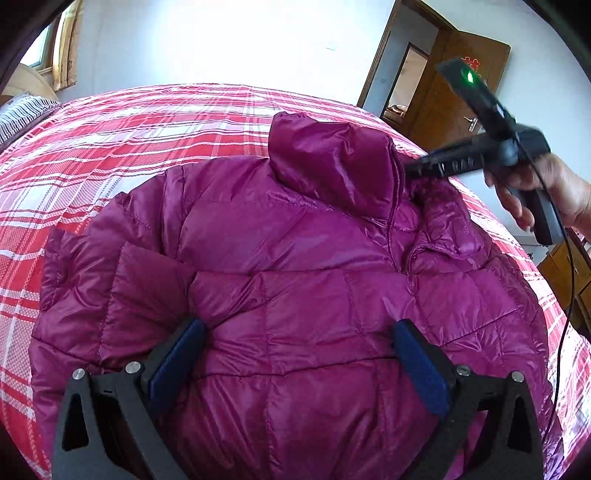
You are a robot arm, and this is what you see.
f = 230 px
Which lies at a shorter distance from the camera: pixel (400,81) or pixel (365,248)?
pixel (365,248)
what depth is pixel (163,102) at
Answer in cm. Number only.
39.3
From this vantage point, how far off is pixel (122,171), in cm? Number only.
17.8
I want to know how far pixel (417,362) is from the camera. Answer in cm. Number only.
7.9
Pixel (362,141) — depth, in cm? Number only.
13.0
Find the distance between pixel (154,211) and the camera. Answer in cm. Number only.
11.7
